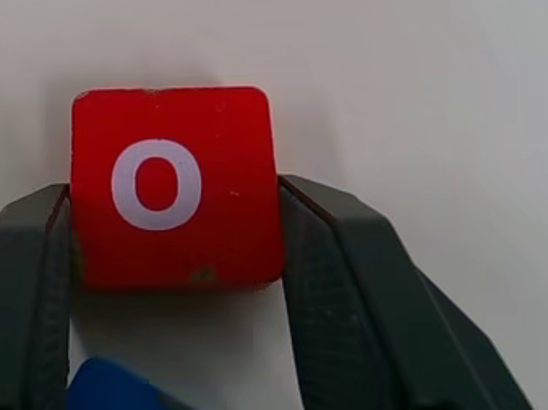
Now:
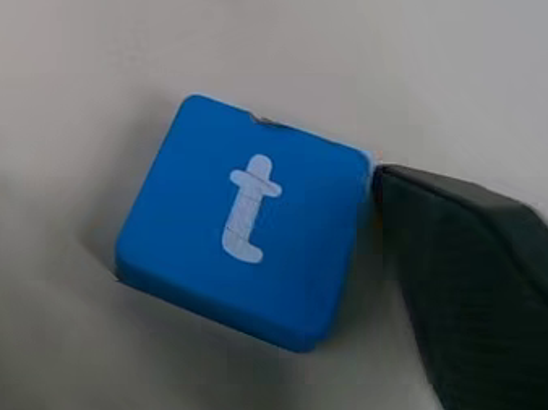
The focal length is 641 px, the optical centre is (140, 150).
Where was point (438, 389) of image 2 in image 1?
on the gripper
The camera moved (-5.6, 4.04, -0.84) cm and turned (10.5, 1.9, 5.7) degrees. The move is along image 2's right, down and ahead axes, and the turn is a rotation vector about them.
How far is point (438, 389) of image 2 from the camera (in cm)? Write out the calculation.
Same point in image 1: it moves with the camera, so can't triangulate
Estimated depth ≈ 8.0 cm
